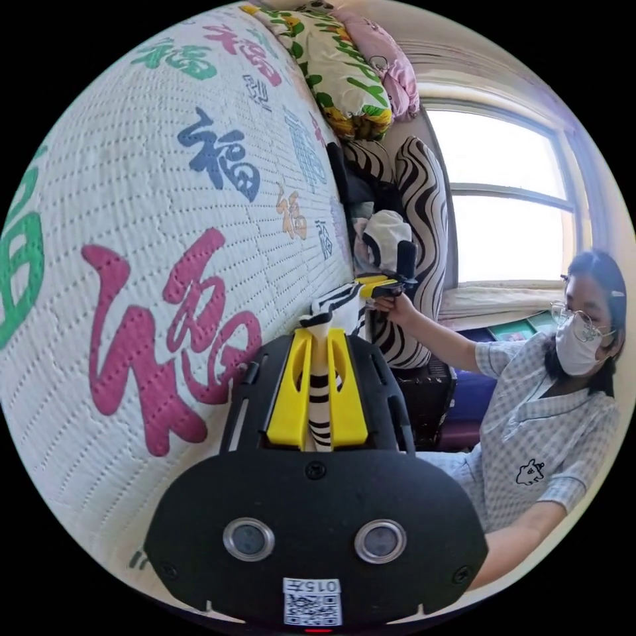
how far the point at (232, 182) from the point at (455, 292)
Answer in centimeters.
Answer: Best guess: 113.8 centimeters.
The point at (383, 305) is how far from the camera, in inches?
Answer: It's about 15.8 inches away.
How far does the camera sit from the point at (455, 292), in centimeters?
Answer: It's roughly 87.6 centimeters from the lens.
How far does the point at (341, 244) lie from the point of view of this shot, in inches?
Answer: Roughly 13.3 inches.
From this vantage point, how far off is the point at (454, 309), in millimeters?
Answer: The camera is 834 millimeters from the point at (454, 309).
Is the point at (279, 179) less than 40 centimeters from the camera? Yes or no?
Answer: yes
